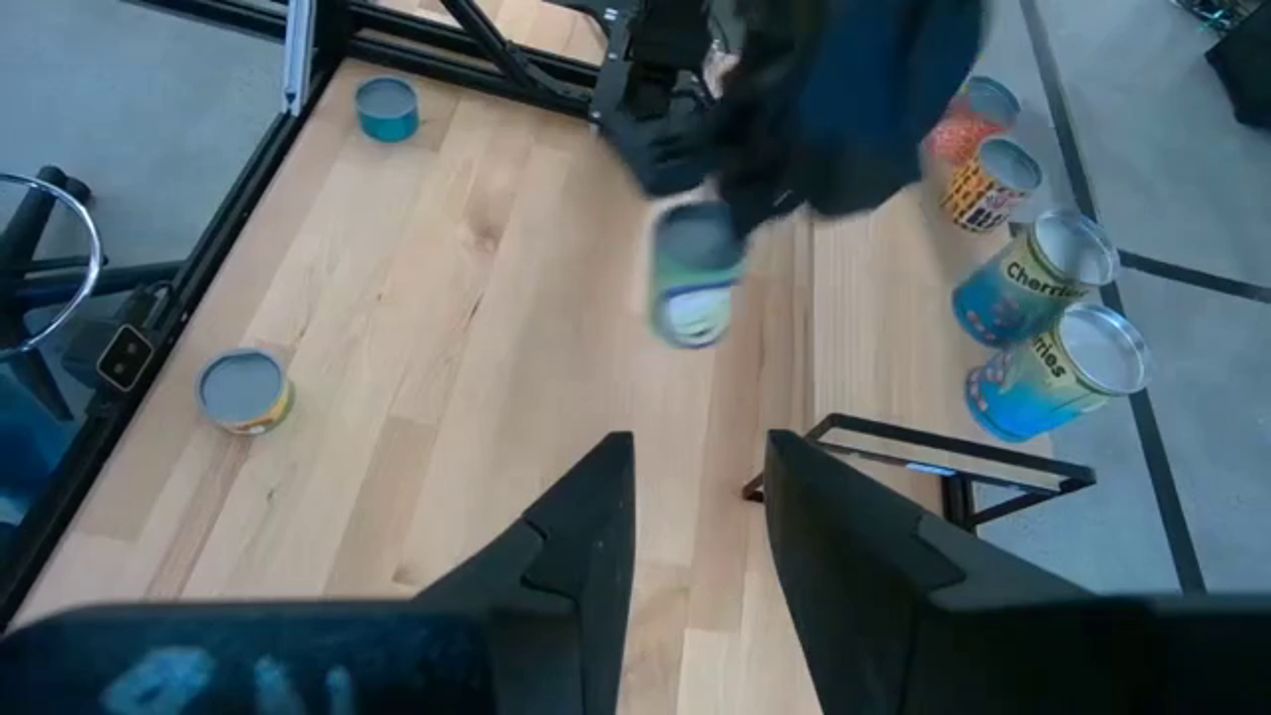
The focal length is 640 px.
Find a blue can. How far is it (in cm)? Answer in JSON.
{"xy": [386, 102], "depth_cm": 67.3}
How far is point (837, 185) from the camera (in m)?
0.296
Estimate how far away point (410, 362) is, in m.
0.579
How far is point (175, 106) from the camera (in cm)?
162.0
